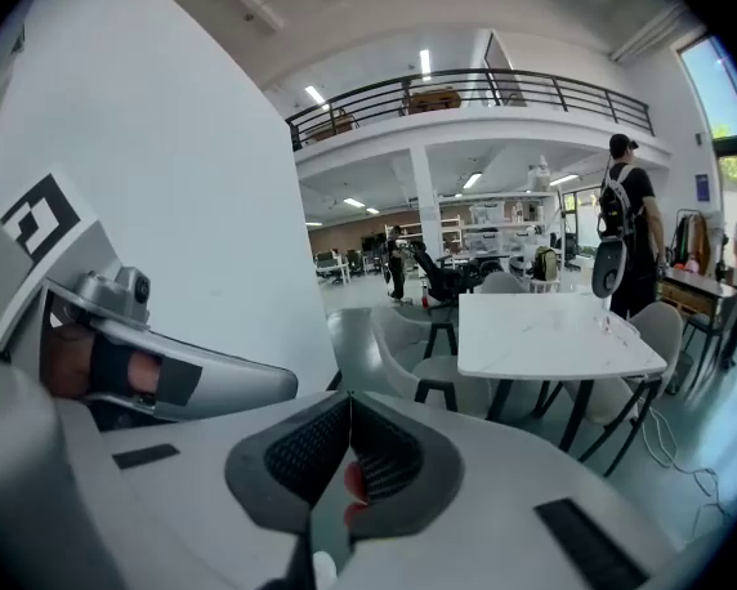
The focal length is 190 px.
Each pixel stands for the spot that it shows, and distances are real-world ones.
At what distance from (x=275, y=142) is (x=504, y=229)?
281.5 centimetres

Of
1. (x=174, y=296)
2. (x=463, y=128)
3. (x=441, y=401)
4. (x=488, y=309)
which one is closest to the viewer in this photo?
(x=174, y=296)

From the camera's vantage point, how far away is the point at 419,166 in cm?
236.6

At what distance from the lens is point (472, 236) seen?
260.1cm

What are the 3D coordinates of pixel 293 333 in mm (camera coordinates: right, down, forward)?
(-440, 224, 1080)

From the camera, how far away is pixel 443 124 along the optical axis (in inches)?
82.03

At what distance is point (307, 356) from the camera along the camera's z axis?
119.4 cm

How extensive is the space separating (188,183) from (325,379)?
4.608ft

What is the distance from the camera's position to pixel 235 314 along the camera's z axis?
0.718 metres

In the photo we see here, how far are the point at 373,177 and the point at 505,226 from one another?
9.187 ft

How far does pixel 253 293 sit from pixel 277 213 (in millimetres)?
497

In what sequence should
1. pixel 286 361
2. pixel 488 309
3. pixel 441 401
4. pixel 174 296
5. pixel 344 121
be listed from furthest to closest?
pixel 344 121, pixel 286 361, pixel 488 309, pixel 441 401, pixel 174 296

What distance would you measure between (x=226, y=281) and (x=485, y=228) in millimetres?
2987

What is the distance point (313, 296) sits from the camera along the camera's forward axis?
132.0 cm

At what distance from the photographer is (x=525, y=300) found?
2.700ft

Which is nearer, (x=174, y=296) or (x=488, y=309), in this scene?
(x=174, y=296)

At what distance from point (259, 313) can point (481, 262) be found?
3023mm

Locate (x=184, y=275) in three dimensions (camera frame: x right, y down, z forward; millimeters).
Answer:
(-630, -72, 511)

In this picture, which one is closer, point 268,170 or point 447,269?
point 268,170

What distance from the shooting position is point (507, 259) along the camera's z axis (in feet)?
8.913

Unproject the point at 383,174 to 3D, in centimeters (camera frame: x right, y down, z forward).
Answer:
(34.2, -255.9, 378.3)

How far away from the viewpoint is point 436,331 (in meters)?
1.035

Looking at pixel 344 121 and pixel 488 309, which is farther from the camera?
pixel 344 121
